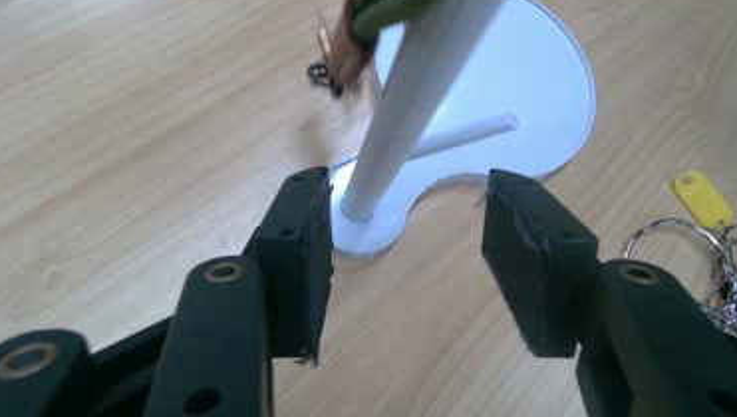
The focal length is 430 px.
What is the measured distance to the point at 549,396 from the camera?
25.2 cm

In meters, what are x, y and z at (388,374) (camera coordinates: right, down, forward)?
(0.011, 0.092, 0.238)

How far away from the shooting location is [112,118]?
0.252 m

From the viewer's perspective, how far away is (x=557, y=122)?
0.298 metres

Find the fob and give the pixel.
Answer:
(342,52)

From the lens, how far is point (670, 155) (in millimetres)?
330

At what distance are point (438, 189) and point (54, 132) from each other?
0.742ft

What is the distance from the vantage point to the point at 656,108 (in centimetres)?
34.3

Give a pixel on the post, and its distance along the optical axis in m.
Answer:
(428, 82), 0.129 m

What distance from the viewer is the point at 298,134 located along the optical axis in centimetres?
27.3

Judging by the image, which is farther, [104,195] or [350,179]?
[104,195]

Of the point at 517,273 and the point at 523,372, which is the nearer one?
the point at 517,273

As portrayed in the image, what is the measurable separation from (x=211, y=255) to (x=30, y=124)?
0.410ft

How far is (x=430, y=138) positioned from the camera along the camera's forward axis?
277 millimetres

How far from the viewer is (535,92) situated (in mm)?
304

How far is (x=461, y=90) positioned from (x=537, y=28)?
91mm

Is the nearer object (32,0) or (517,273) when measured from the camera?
(517,273)

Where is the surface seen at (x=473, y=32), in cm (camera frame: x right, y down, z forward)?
(2.7, -4.6, 11.1)

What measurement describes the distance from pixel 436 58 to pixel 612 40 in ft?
1.047
